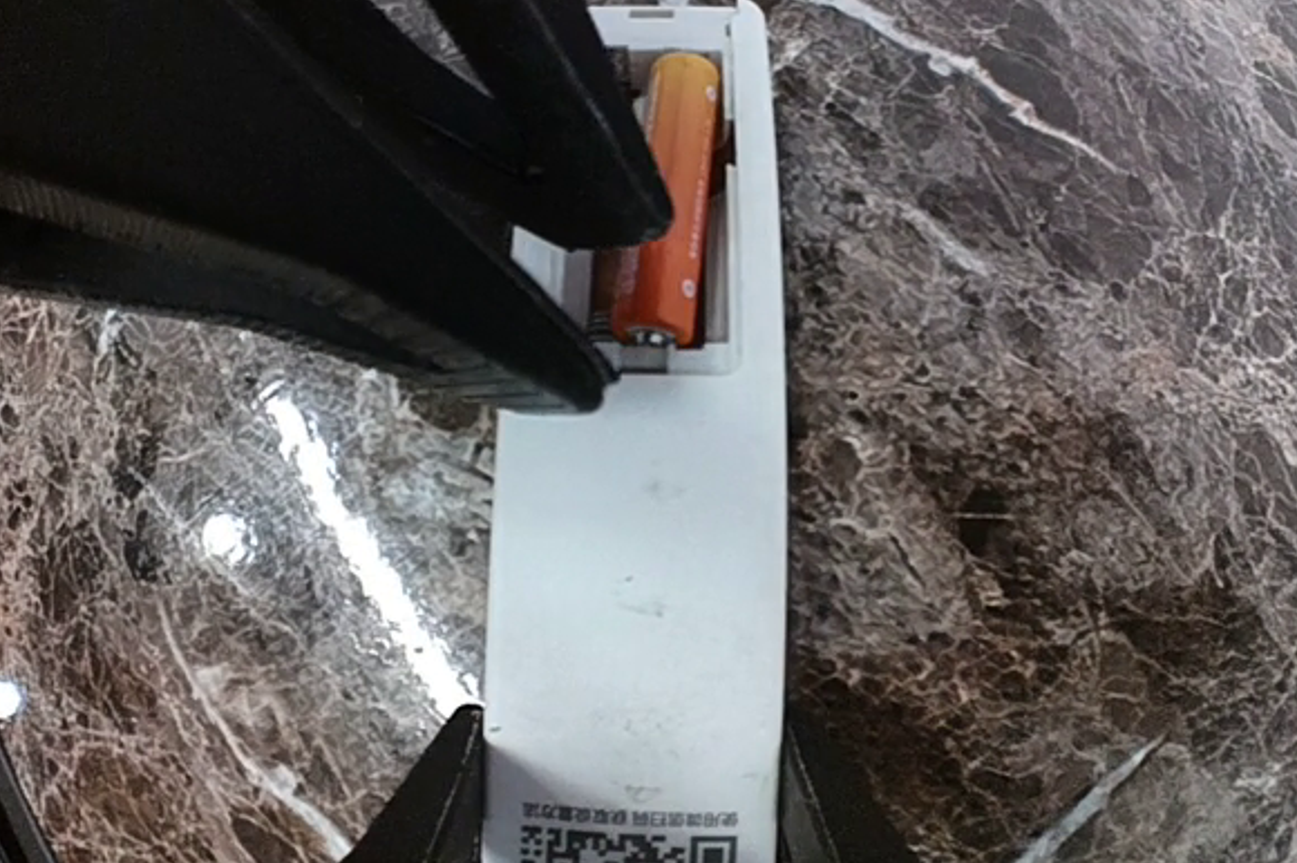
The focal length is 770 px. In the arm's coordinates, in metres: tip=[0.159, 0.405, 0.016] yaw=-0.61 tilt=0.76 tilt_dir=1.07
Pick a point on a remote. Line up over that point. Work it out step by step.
Remote: pixel (638, 573)
Where the gripper would land: (630, 739)
Offset right in the image: about 0.003 m
Offset up in the image: about 0.023 m
Image right, in the arm's axes = (cos(yaw), sin(yaw)) = (cos(-0.61), sin(-0.61)) = (0.820, -0.573)
Image up, in the arm's axes = (-sin(yaw), cos(yaw)) = (0.573, 0.820)
Move = offset right * image right + offset up * image up = 0.003 * (0.820, -0.573) + 0.023 * (0.573, 0.820) = (0.016, 0.017) m
New position = tip + move = (0.159, 0.405) + (0.016, 0.017) = (0.175, 0.422) m
Length of the move = sqrt(0.016^2 + 0.017^2) = 0.023 m
Lined up to begin with (within 0.02 m)? 0.023 >= 0.02, so no
